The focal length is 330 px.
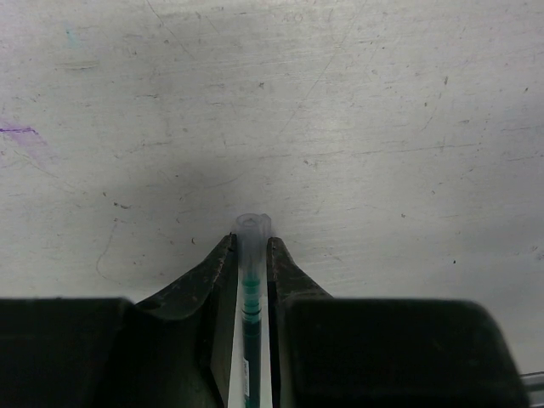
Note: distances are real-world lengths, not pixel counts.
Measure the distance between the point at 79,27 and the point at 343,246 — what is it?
0.134 meters

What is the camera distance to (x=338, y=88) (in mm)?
125

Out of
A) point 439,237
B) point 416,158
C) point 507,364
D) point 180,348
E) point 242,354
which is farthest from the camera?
point 242,354

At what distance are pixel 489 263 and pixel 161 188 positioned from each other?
0.549ft

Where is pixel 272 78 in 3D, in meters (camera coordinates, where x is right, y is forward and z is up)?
(0.003, 0.121, 0.047)

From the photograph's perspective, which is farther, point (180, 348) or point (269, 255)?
point (269, 255)

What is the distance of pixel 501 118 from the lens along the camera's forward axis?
13.6 cm

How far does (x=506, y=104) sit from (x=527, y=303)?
12.3cm

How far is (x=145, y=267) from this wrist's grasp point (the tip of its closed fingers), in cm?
5.1

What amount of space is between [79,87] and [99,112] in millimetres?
10

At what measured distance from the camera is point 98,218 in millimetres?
139

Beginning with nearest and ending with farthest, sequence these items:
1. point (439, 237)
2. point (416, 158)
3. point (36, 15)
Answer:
point (36, 15)
point (416, 158)
point (439, 237)

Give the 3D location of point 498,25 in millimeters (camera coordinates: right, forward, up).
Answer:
(84, 120, 66)

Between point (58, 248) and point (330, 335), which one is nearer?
point (330, 335)

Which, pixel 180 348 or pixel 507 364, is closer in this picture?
pixel 507 364

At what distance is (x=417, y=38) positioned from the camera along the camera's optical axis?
0.391ft

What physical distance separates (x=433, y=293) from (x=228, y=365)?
124 mm

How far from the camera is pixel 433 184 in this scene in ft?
0.484

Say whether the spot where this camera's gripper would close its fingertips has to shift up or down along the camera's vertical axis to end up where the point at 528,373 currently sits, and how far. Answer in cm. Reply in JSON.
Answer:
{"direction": "down", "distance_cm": 9.4}

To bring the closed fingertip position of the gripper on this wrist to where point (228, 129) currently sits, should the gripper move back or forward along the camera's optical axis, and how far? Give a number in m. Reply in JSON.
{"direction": "back", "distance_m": 0.022}

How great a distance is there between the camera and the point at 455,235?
6.37 inches

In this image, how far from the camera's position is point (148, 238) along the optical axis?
5.75 inches

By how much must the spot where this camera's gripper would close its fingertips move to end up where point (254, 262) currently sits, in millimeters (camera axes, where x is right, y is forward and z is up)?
(0, 5, -9)

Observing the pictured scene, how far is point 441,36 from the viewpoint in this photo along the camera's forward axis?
0.120 meters

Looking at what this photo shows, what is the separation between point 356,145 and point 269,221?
49 mm

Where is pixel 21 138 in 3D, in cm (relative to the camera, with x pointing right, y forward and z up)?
(-9.0, 12.2, 2.5)

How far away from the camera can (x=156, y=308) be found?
2.81 inches
